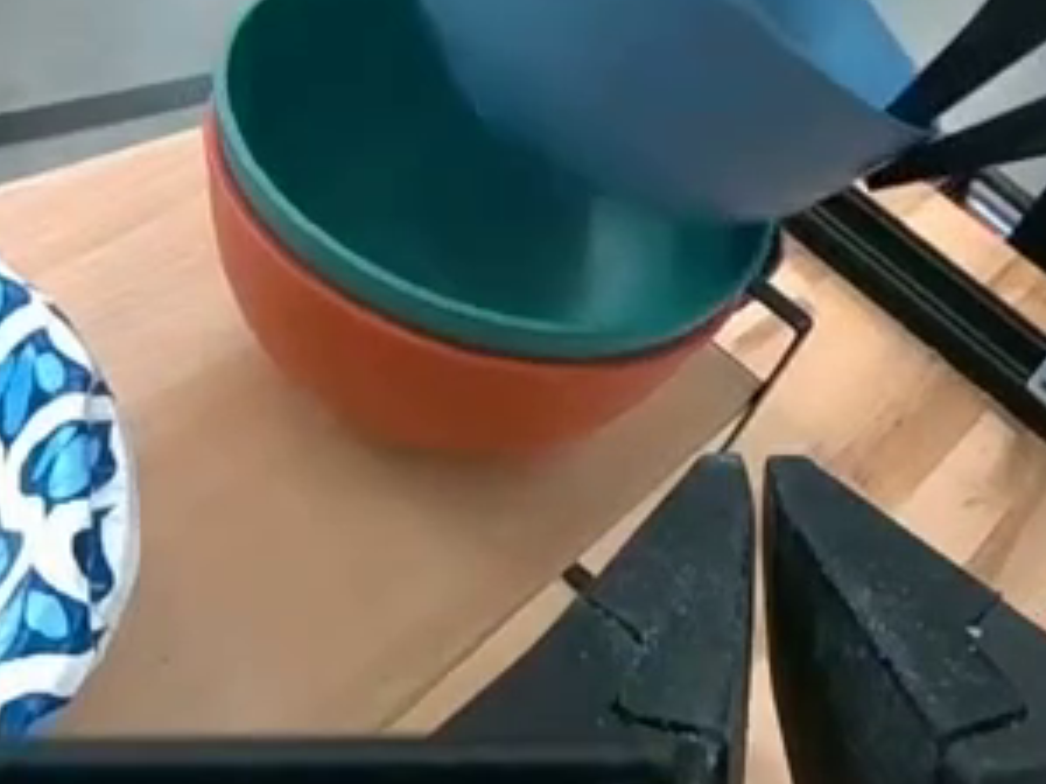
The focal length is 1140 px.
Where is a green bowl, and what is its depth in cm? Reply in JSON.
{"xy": [523, 264], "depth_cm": 33.2}
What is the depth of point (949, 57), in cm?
24.6
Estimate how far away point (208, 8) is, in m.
2.133
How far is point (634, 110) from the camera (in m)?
0.227
